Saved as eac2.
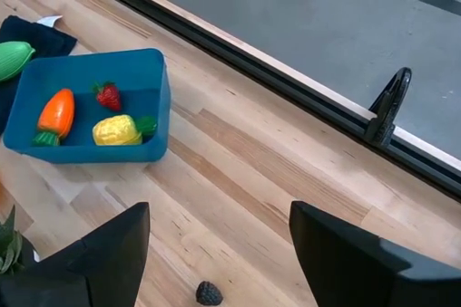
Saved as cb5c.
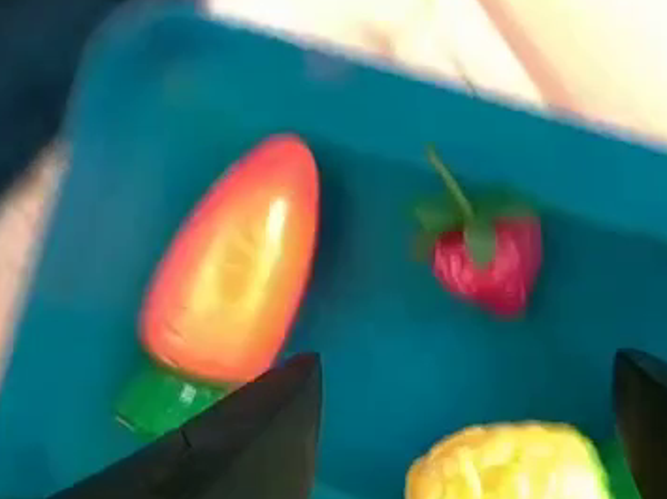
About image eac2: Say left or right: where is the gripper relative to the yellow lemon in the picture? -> right
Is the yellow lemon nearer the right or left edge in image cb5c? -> right
